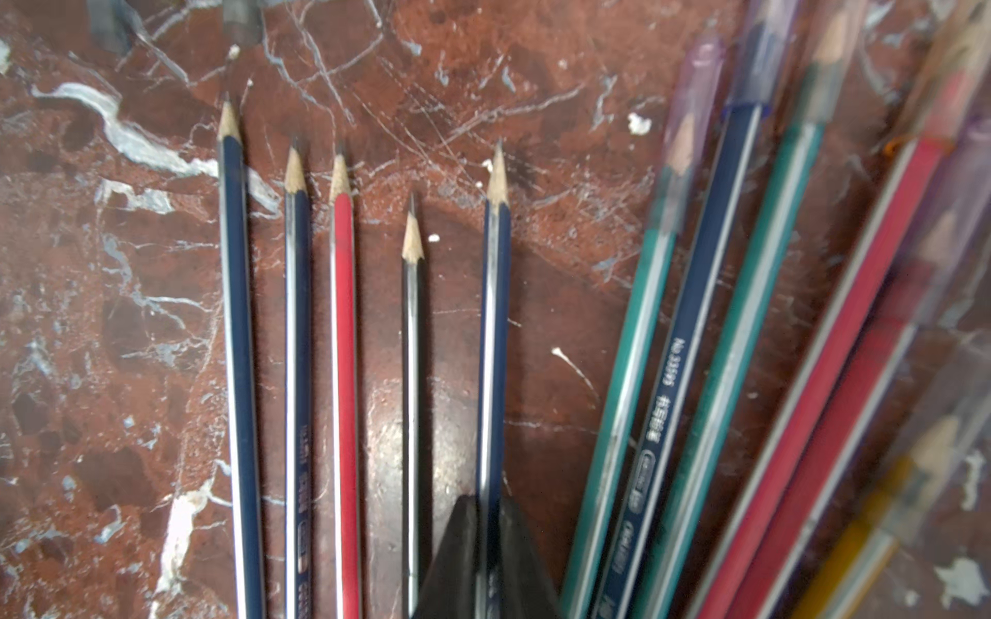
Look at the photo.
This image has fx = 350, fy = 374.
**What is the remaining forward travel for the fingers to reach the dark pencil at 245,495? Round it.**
Estimated 1 centimetre.

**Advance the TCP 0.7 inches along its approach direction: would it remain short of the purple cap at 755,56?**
yes

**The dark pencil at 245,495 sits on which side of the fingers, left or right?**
Hmm, left.

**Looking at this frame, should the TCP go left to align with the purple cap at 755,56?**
no

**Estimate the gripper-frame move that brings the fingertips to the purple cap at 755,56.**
Move the gripper 2.5 inches right, 4.0 inches up and 1.5 inches forward.

